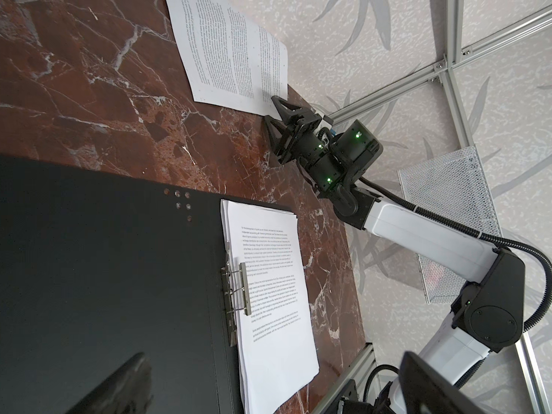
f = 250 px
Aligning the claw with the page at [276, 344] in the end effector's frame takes 0.7cm right and 26.6cm down.
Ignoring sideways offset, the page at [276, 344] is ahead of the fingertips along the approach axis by 22.5cm.
